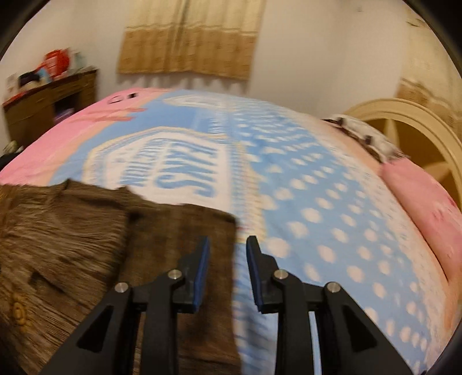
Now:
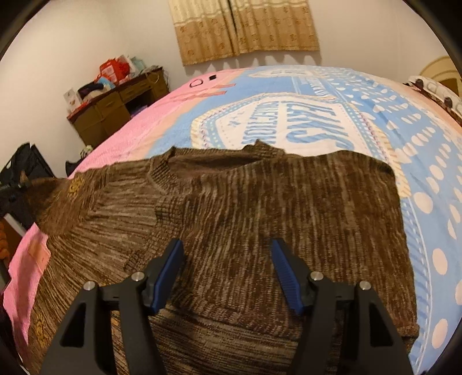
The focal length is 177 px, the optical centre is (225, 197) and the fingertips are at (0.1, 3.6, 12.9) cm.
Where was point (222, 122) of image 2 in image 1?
[111, 157]
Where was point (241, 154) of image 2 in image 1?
[110, 197]
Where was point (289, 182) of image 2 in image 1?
[136, 229]
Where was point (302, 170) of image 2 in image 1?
[148, 219]
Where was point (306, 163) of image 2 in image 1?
[153, 213]
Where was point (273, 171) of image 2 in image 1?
[127, 217]
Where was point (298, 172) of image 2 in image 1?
[144, 221]
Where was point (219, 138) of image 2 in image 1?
[103, 175]
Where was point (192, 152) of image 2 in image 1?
[80, 187]
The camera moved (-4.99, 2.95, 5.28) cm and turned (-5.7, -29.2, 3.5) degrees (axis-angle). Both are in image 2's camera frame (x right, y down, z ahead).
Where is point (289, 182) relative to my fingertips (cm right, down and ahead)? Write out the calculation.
Same point in image 1: (136, 229)
Lens distortion: too large to triangulate
Depth ≈ 13.6 cm
Right of the camera ≈ 5.2 cm
Down from the camera ≈ -1.2 cm
Offset = (right, down, depth) − fingertips = (5.2, -1.2, 13.6) − (0.1, 3.6, 12.9) = (5.1, -4.8, 0.7) cm
Between the fingers? no
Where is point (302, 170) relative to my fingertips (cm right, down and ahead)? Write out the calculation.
Same point in image 1: (148, 219)
Lens distortion: too large to triangulate
Depth ≈ 13.6 cm
Right of the camera ≈ 6.4 cm
Down from the camera ≈ -2.2 cm
Offset = (right, down, depth) − fingertips = (6.4, -2.2, 13.6) − (0.1, 3.6, 12.9) = (6.3, -5.8, 0.7) cm
Between the fingers? no
